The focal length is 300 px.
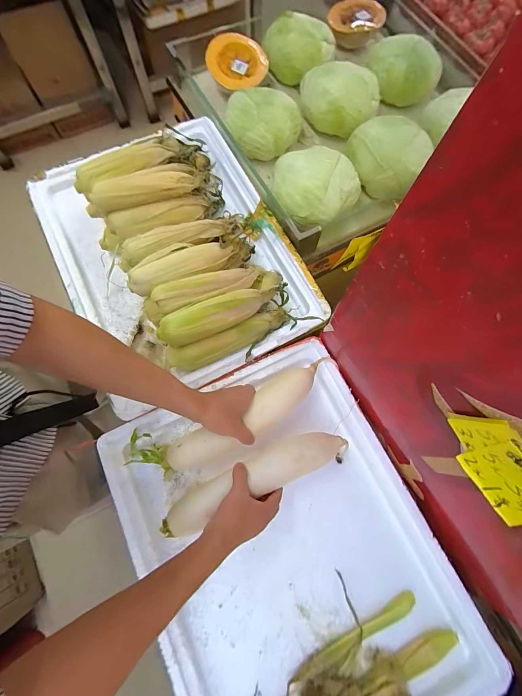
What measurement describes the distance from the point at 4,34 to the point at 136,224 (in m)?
1.65

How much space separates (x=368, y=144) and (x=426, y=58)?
0.28 metres

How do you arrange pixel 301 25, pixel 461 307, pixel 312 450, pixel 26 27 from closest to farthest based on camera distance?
1. pixel 461 307
2. pixel 312 450
3. pixel 301 25
4. pixel 26 27

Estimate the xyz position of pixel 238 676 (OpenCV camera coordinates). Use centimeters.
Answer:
(-3.4, 49.7, 46.2)

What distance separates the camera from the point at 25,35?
4.483 ft

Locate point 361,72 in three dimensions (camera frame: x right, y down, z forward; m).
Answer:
(0.238, -0.658, 0.727)

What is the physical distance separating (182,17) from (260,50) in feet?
3.67

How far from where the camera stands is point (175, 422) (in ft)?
1.84

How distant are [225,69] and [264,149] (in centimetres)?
24.7

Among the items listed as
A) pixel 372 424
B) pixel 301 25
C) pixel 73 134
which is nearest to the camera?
pixel 372 424

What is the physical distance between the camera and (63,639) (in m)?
0.30

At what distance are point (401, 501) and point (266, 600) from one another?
0.900 ft

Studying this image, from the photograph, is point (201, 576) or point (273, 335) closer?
point (201, 576)

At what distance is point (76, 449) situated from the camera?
543mm

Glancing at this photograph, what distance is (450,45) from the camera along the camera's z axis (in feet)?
2.48

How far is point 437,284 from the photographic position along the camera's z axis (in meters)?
0.27

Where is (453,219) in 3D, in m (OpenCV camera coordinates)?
(0.142, -0.095, 0.226)

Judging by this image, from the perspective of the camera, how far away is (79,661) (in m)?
0.29

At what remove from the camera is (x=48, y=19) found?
51.84 inches

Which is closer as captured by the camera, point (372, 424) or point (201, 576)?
point (201, 576)

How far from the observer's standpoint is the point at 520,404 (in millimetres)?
254

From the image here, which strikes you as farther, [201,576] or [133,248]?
[133,248]

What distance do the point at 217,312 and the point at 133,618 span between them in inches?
15.95
